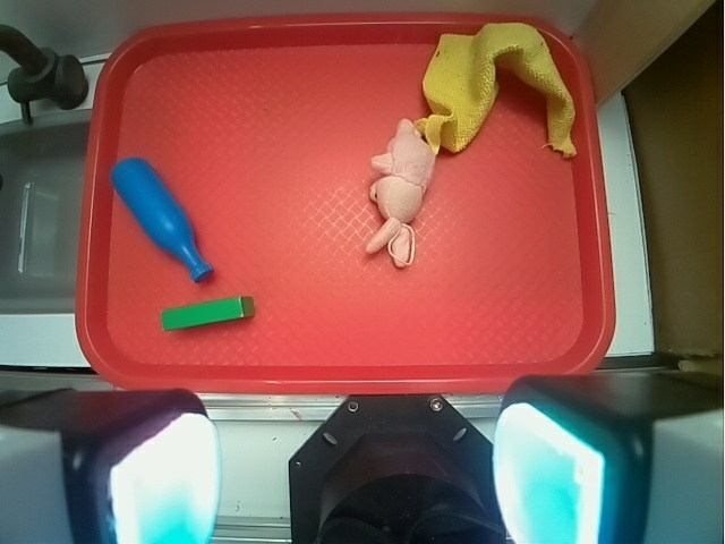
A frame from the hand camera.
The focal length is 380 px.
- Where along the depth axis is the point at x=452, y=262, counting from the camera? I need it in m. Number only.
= 0.303
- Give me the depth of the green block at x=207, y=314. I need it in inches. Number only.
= 11.1
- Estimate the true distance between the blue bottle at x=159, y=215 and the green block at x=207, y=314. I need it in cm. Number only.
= 8.7
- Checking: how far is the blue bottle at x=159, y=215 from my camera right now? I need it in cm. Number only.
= 28.9
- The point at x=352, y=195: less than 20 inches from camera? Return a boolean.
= True
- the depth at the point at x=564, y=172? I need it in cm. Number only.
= 31.0
